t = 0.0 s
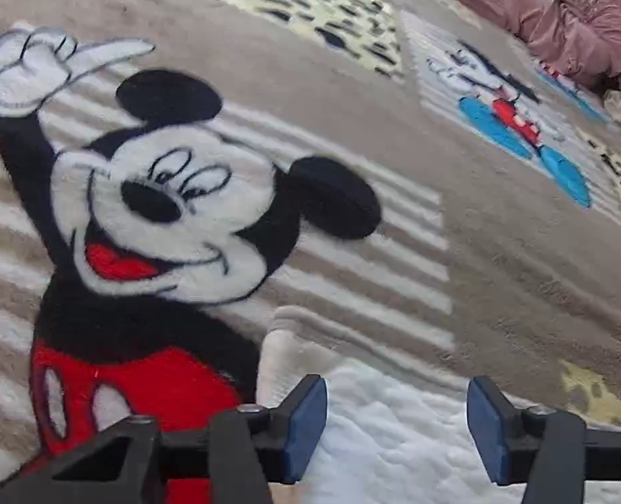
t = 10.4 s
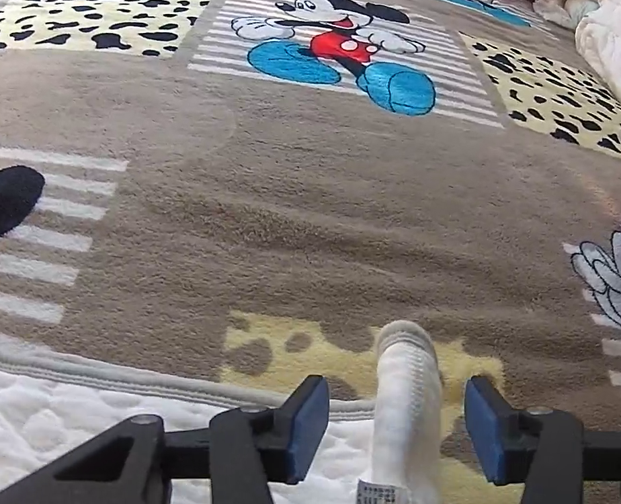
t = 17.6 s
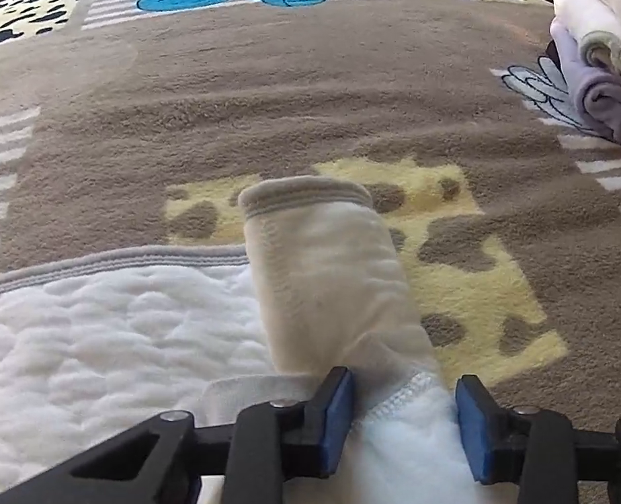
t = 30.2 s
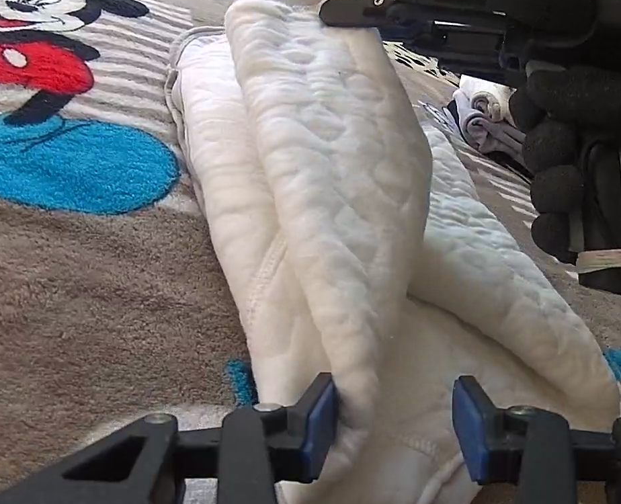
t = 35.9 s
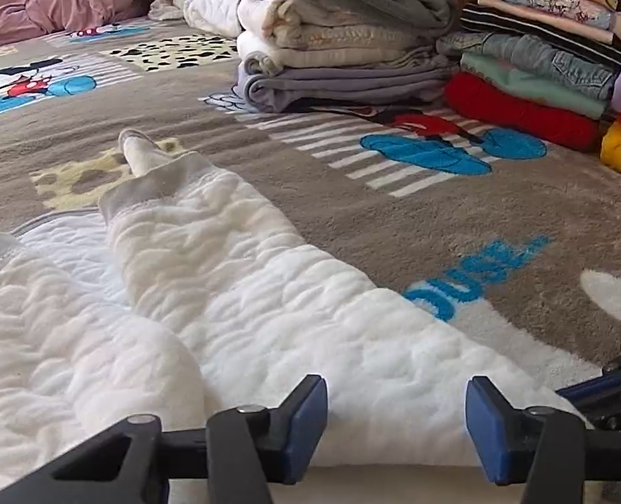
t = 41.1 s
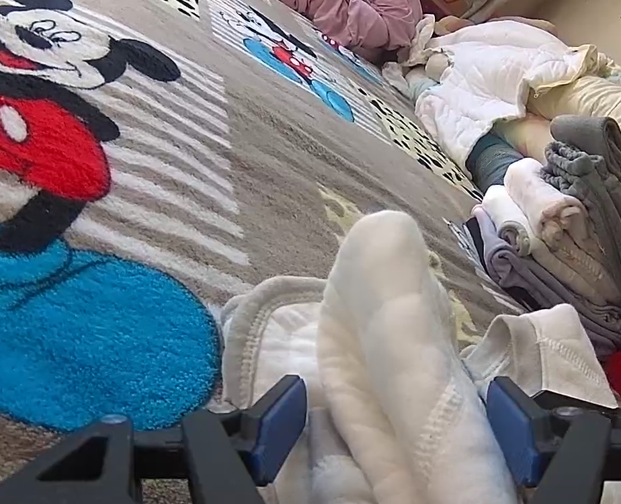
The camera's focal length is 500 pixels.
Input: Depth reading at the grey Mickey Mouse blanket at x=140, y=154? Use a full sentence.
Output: The grey Mickey Mouse blanket at x=140, y=154 has a depth from the camera of 24.7 cm.
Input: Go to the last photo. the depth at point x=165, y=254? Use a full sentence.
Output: The z-distance from the camera to point x=165, y=254 is 20.6 cm.
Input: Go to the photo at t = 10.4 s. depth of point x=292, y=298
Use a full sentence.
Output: The estimated depth of point x=292, y=298 from the camera is 25.4 cm.
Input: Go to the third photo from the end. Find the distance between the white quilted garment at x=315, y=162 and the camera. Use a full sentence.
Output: The camera is separated from the white quilted garment at x=315, y=162 by 17.2 cm.
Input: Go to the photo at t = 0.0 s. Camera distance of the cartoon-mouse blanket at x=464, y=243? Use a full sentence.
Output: The cartoon-mouse blanket at x=464, y=243 sits 29.1 cm from the camera.
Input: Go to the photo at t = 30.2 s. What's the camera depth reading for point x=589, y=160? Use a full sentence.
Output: Relative to the camera, point x=589, y=160 sits at a depth of 17.7 cm.
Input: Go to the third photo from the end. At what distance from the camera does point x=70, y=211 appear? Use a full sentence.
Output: The distance between the lens and point x=70, y=211 is 18.2 cm.
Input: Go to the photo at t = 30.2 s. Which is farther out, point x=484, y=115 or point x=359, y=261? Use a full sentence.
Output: Seen from the camera, of point x=484, y=115 and point x=359, y=261 the further one is point x=484, y=115.
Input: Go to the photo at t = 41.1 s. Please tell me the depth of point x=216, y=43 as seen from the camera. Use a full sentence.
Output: The range from the camera to point x=216, y=43 is 49.8 cm.
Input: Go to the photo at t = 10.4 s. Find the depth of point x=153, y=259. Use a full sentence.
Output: Point x=153, y=259 appears at a camera distance of 25.2 cm.
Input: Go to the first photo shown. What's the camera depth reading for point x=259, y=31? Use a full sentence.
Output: The range from the camera to point x=259, y=31 is 38.2 cm.
